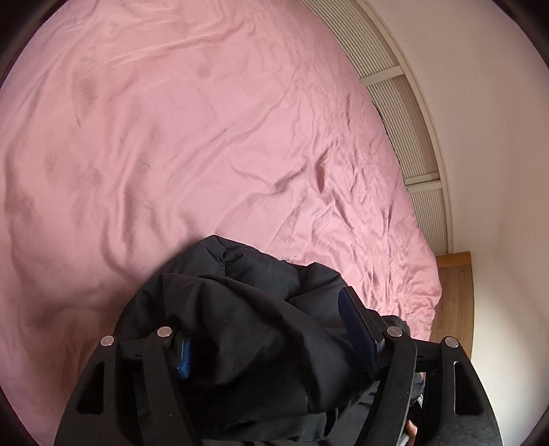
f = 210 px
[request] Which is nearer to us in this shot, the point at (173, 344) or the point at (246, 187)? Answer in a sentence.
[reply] Depth-wise, of the point at (173, 344) and the point at (246, 187), the nearer is the point at (173, 344).
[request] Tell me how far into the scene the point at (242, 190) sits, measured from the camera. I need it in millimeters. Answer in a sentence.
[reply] The estimated depth of the point at (242, 190) from the camera is 240 mm.
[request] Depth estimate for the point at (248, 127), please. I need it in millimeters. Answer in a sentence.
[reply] From the lens, the point at (248, 127) is about 249 mm away.
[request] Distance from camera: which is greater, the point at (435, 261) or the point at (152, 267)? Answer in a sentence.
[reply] Measured from the camera, the farther of the point at (435, 261) and the point at (152, 267) is the point at (435, 261).
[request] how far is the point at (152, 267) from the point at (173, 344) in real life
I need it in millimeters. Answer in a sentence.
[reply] The actual distance between the point at (173, 344) and the point at (152, 267) is close to 109 mm.
